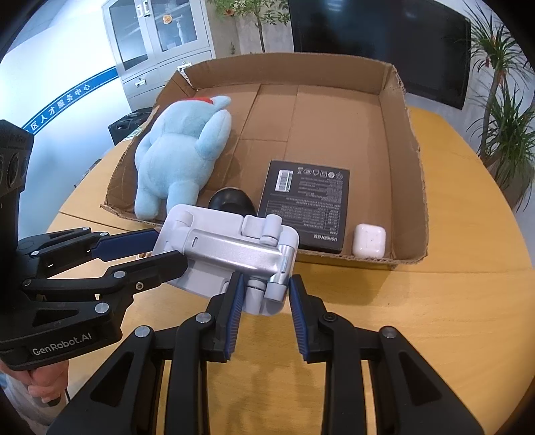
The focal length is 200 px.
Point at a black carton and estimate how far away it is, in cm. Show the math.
Location: (306, 204)
Endpoints: (260, 200), (346, 212)
Size in pixels = √((346 - 260)² + (212 - 200)²) = 87 px
Physical size ≈ 9.8 cm
Depth = focal length × physical size / size in pixels = 200 × 9.8 / 87 = 22.5 cm
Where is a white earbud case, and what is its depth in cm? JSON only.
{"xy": [368, 239], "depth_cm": 21.7}
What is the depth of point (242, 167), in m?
0.308
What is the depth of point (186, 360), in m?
0.052
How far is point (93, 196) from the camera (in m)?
0.420
